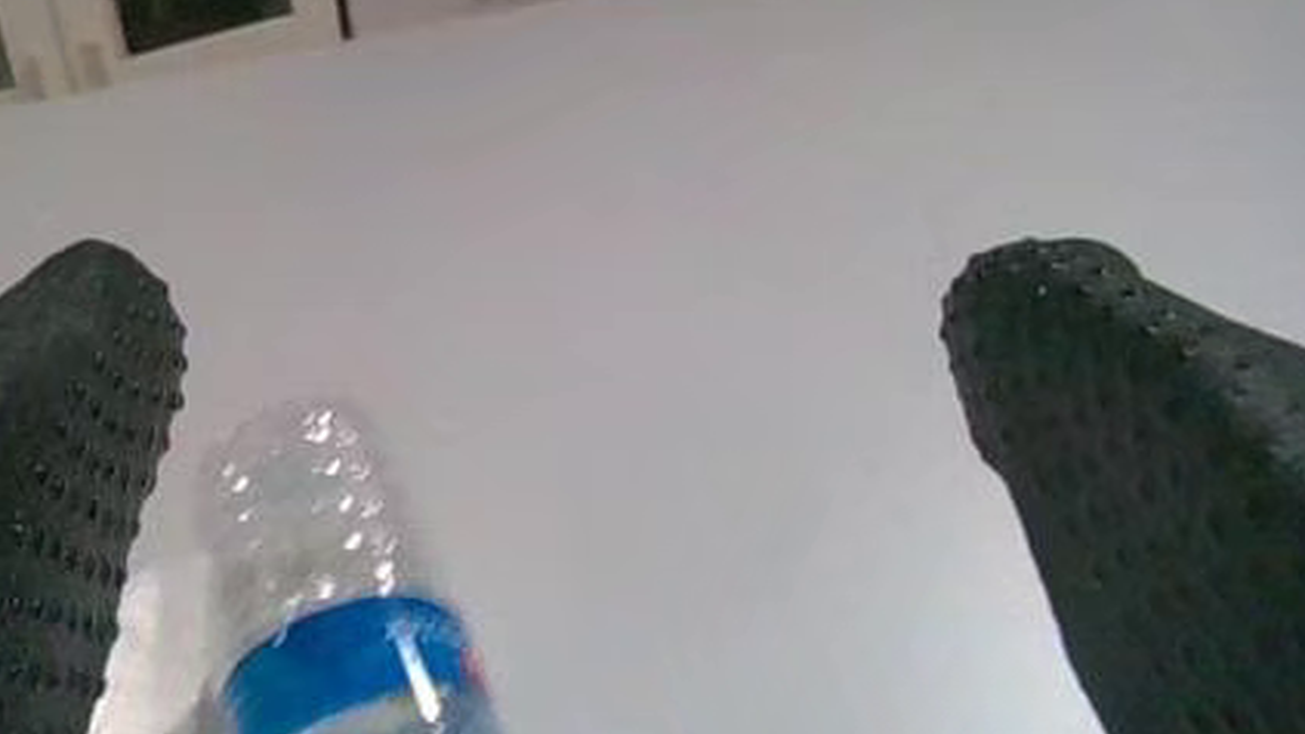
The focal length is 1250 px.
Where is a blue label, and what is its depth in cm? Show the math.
Position in the image: (359, 652)
Endpoints: (228, 705), (468, 637)
Apparent size = √((468 - 228)² + (705 - 637)²) = 249 px
True size ≈ 4.4 cm
Distance = focal length · true size / apparent size = 1250 · 4.4 / 249 = 22.1 cm
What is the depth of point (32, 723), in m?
0.07
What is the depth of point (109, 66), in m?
1.30
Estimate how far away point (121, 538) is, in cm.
9.1
